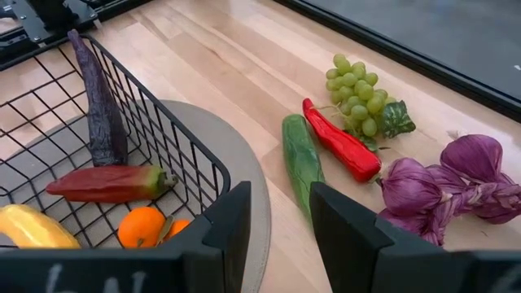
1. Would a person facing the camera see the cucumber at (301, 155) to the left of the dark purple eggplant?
yes
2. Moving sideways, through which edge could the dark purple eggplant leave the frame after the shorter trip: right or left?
left
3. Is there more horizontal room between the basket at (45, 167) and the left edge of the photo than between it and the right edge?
no
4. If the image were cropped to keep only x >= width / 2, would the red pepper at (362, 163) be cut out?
no
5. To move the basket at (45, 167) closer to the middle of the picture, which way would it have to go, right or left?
right
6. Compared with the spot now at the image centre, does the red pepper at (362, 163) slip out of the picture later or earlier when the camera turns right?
later
